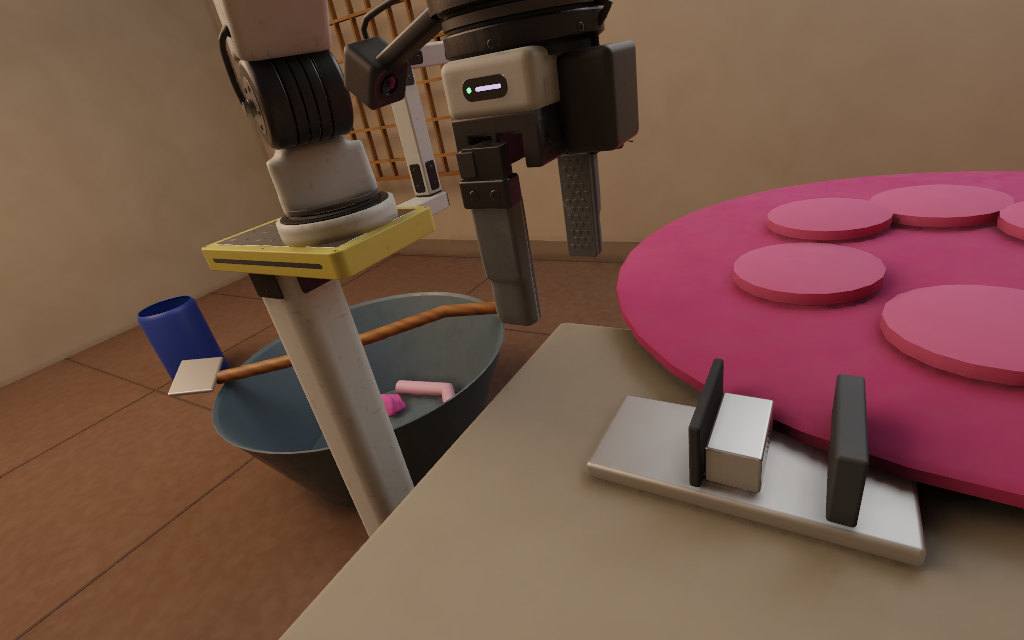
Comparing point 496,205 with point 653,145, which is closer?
point 496,205

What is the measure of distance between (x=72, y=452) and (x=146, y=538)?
3.093ft

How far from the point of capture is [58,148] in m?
3.104

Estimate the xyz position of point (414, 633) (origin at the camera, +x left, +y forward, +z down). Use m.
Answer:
(0.075, 0.377, 0.241)

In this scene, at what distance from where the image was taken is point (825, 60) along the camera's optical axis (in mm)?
2108

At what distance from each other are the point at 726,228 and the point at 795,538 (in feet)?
2.106

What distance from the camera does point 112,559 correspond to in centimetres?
156.9

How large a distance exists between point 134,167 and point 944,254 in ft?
14.383

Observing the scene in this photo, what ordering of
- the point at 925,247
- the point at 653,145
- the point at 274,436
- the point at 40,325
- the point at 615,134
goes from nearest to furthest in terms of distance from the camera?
1. the point at 615,134
2. the point at 925,247
3. the point at 274,436
4. the point at 653,145
5. the point at 40,325

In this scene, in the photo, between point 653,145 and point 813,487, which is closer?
point 813,487

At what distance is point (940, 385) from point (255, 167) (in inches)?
186.28

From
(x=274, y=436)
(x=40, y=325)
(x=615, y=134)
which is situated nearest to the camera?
(x=615, y=134)

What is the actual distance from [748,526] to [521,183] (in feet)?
9.598

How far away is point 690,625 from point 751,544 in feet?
0.288

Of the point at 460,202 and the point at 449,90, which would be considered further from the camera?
the point at 460,202

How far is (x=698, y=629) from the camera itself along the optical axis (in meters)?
0.344

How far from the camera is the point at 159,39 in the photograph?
11.511 ft

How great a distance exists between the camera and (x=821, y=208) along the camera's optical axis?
832 millimetres

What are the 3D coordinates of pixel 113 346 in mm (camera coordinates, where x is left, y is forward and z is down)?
(2650, 3269, 176)

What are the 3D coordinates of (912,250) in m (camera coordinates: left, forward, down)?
(-0.570, 0.700, -0.099)

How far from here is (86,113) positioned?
320.4cm

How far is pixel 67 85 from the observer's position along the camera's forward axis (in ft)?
10.212

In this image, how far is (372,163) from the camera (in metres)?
3.437
